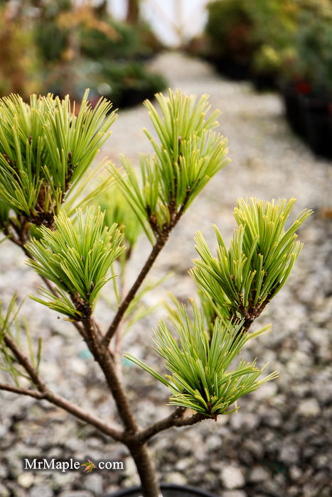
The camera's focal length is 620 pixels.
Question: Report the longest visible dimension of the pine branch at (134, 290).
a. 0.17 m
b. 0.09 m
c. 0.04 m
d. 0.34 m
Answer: b

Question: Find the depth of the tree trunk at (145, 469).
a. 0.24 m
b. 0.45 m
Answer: b

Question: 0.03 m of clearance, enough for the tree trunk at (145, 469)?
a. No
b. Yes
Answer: b

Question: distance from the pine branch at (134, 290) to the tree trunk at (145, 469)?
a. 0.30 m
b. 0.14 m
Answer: b

